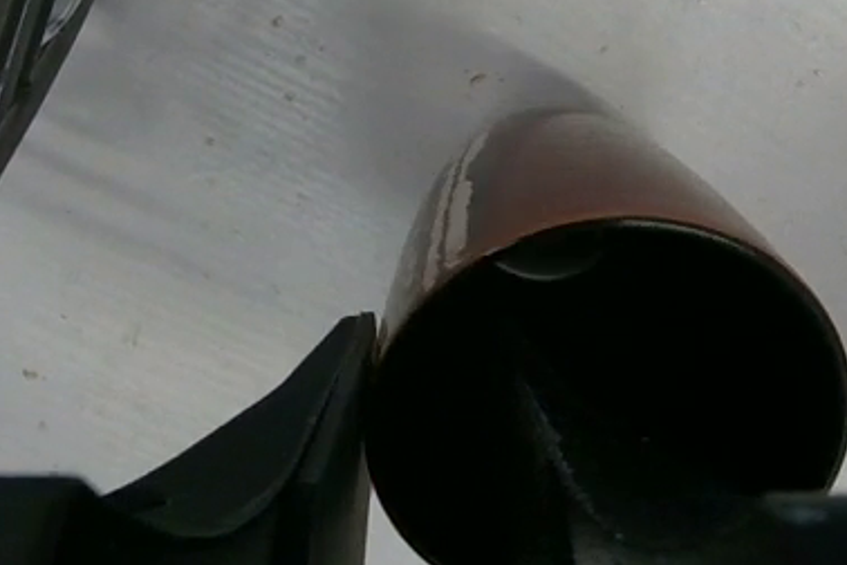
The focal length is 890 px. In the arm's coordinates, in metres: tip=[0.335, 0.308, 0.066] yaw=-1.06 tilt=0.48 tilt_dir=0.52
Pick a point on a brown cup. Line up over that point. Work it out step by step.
Brown cup: at (597, 198)
Where the gripper would land: (430, 181)
Gap right in the image ≈ 0.022 m
Gap up in the image ≈ 0.030 m
Image right, in the arm's axes = (cos(yaw), sin(yaw)) = (cos(-1.06), sin(-1.06)) = (0.489, -0.872)
Image up, in the arm's axes = (-sin(yaw), cos(yaw)) = (0.872, 0.489)
Move = gap right · image right + gap up · image up = 0.022 · (0.489, -0.872) + 0.030 · (0.872, 0.489) = (0.037, -0.005) m
Goal = tip + move = (0.335, 0.308) + (0.037, -0.005) = (0.372, 0.303) m
Length of the move = √(0.037² + (-0.005)²) = 0.037 m
Lined up before moving (within 0.02 m)? 0.037 ≥ 0.02, so no
